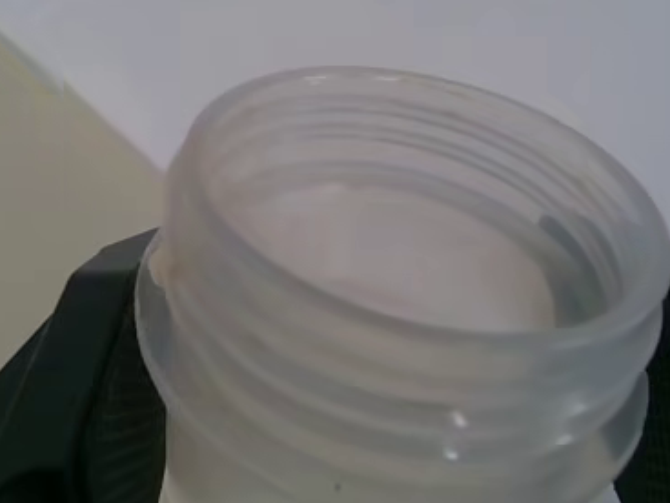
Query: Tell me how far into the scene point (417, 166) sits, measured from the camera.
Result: 8.4 centimeters.
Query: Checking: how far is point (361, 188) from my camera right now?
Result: 8.5 centimeters.
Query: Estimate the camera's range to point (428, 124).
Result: 8.3 centimeters.
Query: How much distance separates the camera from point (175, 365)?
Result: 7.0 centimeters.
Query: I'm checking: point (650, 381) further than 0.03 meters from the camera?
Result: Yep.
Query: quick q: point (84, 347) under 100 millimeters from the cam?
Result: Yep.
